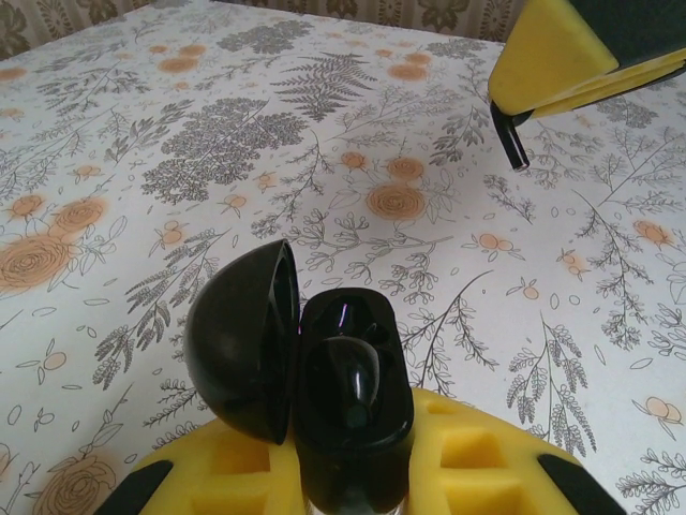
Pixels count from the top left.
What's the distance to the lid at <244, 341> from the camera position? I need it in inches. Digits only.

2.4

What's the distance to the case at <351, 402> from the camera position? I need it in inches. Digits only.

2.4

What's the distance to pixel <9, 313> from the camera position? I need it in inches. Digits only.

8.2

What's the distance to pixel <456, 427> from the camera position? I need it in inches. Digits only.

2.7

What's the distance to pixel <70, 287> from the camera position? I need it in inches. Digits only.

8.7

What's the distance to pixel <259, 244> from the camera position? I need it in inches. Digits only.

9.8

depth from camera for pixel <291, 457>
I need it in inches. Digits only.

2.4

